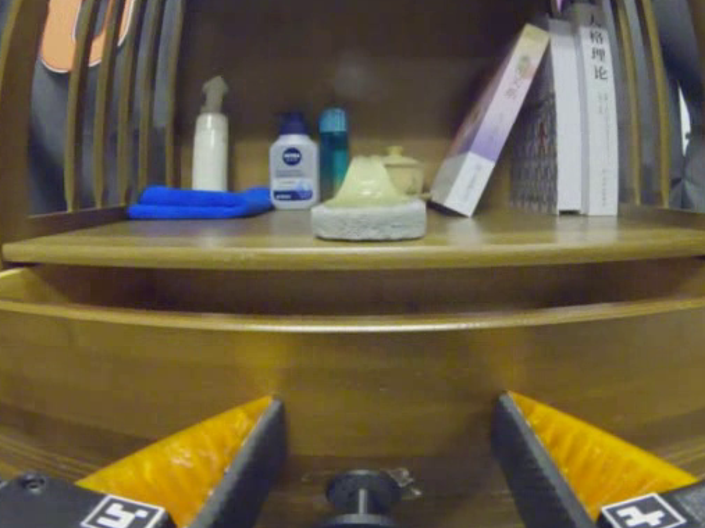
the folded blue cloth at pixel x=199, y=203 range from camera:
44.8 cm
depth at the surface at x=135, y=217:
43.8 cm
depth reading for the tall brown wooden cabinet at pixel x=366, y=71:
54.4 cm
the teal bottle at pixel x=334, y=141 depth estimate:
53.0 cm
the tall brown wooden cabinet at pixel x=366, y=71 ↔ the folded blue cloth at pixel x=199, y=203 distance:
29.9 cm
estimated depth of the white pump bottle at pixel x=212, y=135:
52.1 cm
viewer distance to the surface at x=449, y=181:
44.0 cm
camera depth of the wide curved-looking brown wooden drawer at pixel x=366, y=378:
14.8 cm
